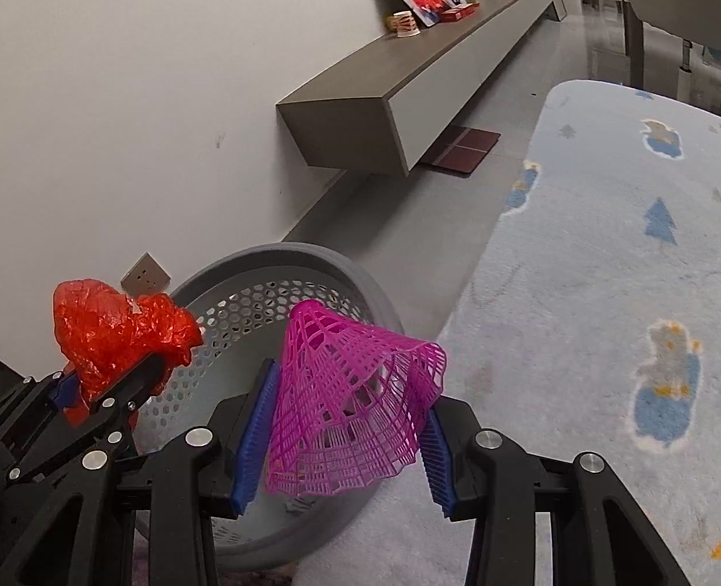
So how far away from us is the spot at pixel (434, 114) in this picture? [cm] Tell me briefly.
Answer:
About 79.4 centimeters.
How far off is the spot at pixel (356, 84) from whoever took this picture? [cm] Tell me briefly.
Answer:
71.1 centimeters or so.
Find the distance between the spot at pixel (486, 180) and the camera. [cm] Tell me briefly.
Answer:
It's roughly 96.4 centimeters from the lens.
